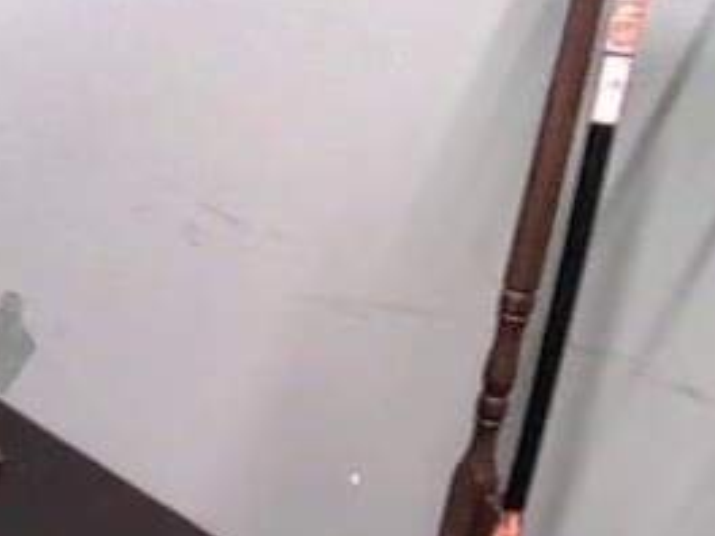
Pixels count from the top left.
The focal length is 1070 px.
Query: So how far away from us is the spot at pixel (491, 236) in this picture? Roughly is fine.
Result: Somewhere near 0.48 m.
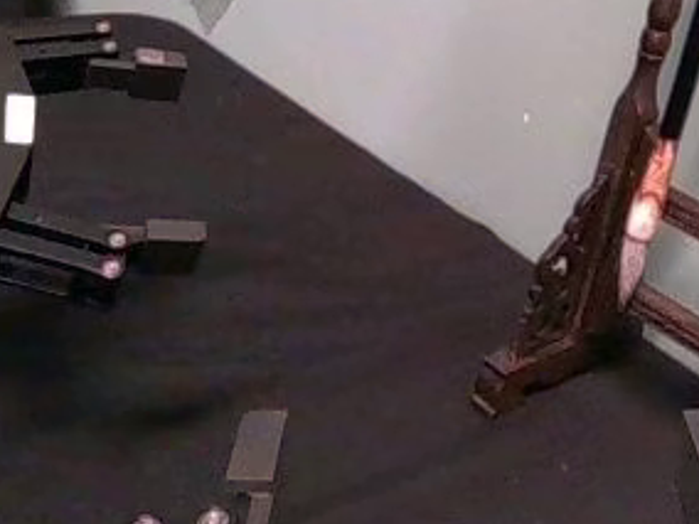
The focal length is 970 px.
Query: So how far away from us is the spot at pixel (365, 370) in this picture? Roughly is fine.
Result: Somewhere near 0.43 m.
